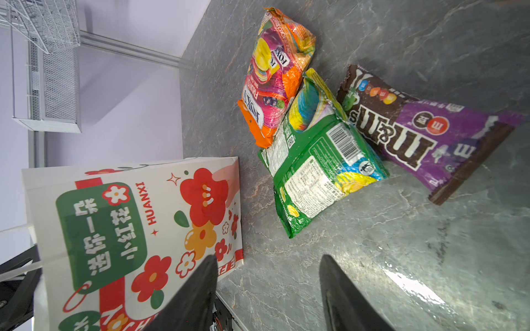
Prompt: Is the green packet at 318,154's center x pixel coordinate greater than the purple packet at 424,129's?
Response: no

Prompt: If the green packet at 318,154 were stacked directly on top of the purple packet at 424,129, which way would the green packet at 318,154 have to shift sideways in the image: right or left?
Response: right

